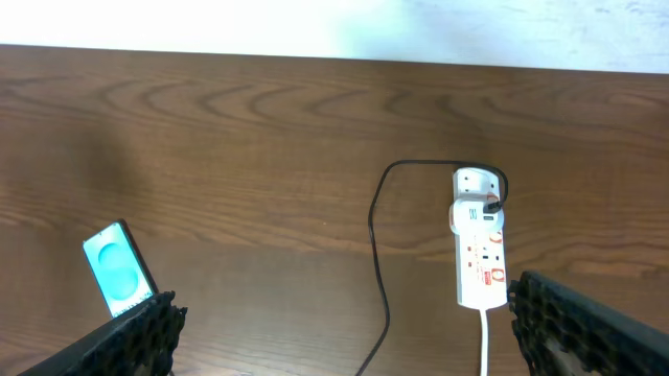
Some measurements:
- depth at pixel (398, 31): 22 inches
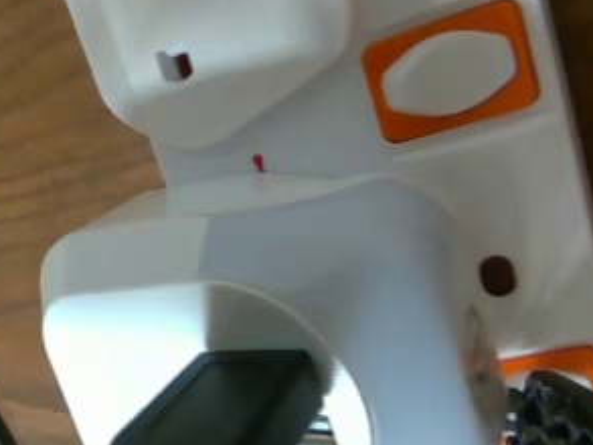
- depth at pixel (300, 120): 4 inches
